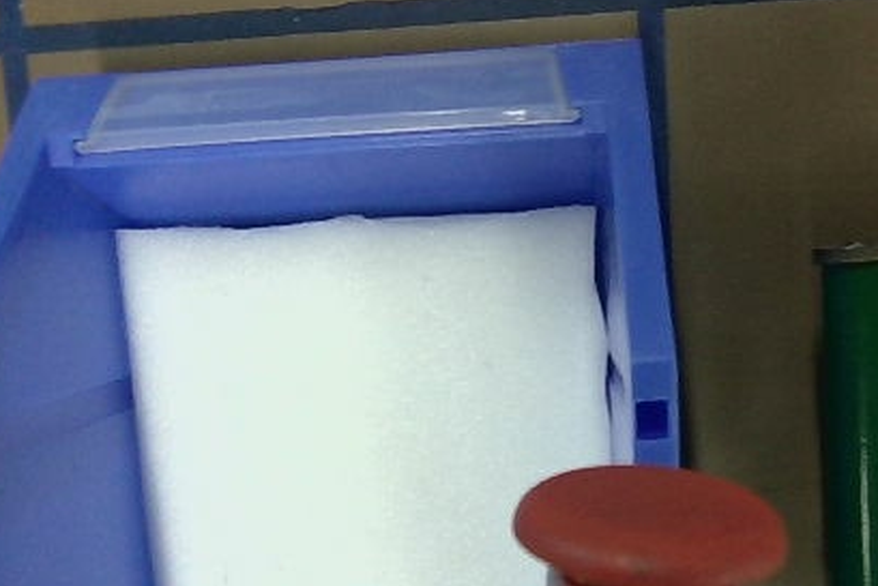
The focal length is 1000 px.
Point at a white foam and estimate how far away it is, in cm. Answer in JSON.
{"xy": [361, 383], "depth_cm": 35.9}
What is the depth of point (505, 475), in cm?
36.3
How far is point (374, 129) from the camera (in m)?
0.31
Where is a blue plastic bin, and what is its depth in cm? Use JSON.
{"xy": [11, 404], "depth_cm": 29.0}
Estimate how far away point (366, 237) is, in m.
0.35
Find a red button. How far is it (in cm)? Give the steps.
Location: (670, 537)
Edge pixels: (518, 537), (786, 537)
Apparent span = 786 - 518 = 268 px
Physical span ≈ 3.7 cm
Depth = focal length · physical span / apparent span = 1000 · 3.7 / 268 = 13.8 cm
